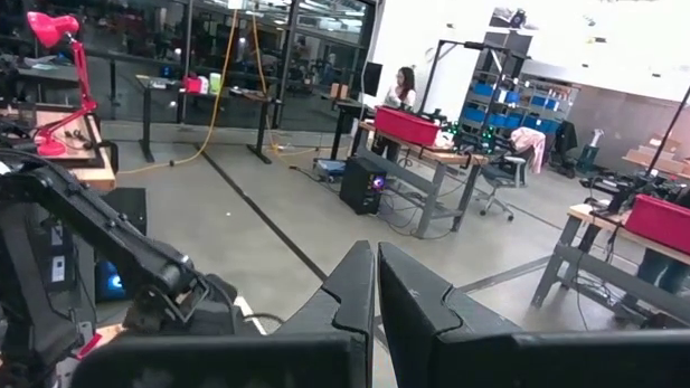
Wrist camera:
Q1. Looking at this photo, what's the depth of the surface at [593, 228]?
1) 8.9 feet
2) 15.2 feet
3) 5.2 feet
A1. 1)

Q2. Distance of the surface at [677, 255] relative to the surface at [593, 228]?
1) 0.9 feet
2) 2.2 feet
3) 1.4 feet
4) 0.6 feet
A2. 2)

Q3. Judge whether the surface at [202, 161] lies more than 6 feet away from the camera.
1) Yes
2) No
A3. 1)

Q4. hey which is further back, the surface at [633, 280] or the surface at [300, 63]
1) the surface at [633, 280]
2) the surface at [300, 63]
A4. 2)

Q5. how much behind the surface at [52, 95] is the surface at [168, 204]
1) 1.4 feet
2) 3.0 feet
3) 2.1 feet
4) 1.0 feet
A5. 2)

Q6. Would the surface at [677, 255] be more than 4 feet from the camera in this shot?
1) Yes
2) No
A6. 1)

